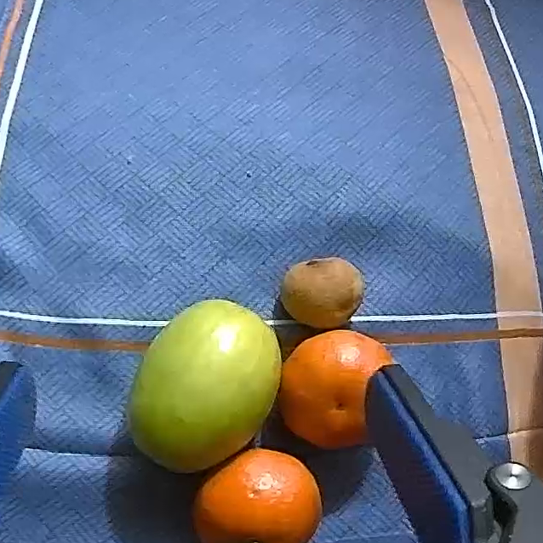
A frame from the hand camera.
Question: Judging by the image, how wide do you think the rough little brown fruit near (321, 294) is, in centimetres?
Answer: 2.6 cm.

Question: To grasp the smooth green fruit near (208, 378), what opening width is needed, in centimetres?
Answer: 3.8 cm.

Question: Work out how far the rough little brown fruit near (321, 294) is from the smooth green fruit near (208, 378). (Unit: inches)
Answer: 1.9 in.

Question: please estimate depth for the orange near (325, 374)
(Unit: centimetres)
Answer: 14.0 cm.

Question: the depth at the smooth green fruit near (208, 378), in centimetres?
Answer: 13.1 cm.

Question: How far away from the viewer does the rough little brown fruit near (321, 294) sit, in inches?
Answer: 6.2 in.

